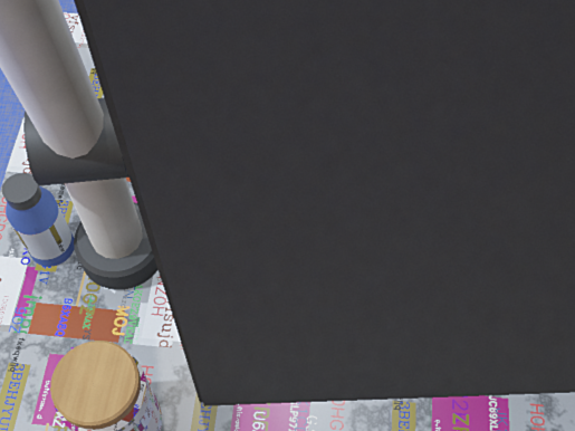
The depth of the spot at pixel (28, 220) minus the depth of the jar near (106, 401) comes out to eleven centimetres.
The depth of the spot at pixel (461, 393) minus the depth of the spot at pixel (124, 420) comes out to eleven centimetres.
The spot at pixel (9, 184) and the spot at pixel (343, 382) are thirty-three centimetres apart.
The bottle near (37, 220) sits sixty-six centimetres from the camera.
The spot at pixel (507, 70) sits thirty centimetres from the camera.
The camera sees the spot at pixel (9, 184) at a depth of sixty-five centimetres.
